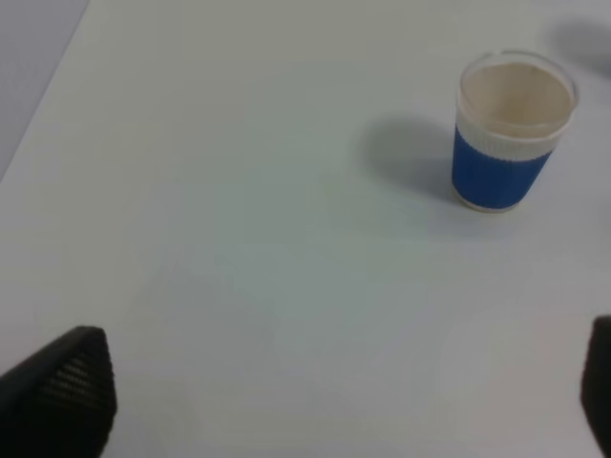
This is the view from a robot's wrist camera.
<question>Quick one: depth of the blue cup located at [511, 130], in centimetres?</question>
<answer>35 centimeters</answer>
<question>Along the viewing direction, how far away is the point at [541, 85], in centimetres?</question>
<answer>36 centimeters</answer>
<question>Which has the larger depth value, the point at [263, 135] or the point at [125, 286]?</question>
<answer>the point at [263, 135]</answer>
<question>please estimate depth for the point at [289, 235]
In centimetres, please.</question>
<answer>43 centimeters</answer>
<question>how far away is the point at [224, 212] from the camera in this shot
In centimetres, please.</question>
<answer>44 centimeters</answer>
